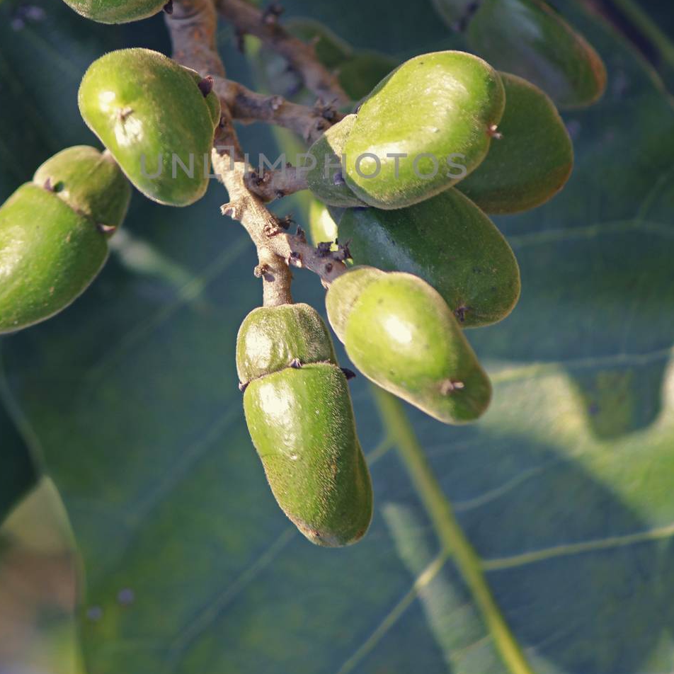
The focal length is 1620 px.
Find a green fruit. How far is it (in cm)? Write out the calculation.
Position in the image: (304, 424)
Opposite edges: (268, 309), (338, 546)
Size in the image = √((338 - 268)² + (546 - 309)²) = 247 px
Real size ≈ 3.1 cm
Distance from the camera = focal length × real size / size in the image = 1620 × 3.1 / 247 = 20.3 cm
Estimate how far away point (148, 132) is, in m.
0.200
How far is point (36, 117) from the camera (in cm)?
29.7
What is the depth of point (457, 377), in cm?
19.7
